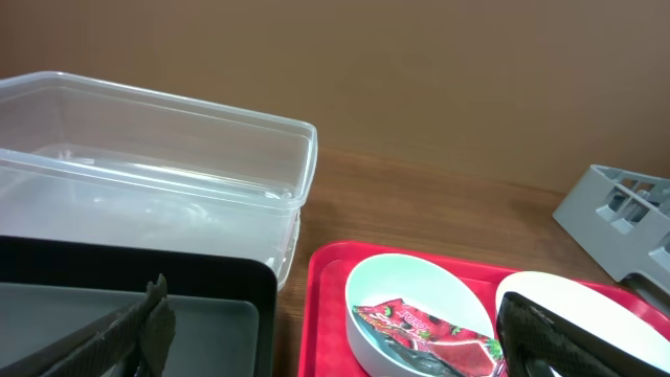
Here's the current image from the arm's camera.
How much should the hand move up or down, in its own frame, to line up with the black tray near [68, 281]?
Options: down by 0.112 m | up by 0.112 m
down by 0.112 m
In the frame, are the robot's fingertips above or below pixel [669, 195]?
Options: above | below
below
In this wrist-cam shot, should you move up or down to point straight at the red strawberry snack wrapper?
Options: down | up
down
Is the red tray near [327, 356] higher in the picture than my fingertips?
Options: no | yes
no
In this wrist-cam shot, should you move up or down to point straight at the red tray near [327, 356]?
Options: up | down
down
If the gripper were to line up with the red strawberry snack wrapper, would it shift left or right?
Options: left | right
right
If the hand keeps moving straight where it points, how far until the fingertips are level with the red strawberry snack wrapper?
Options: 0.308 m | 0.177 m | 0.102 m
0.102 m
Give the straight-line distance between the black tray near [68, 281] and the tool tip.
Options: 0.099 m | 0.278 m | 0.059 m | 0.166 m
0.278 m
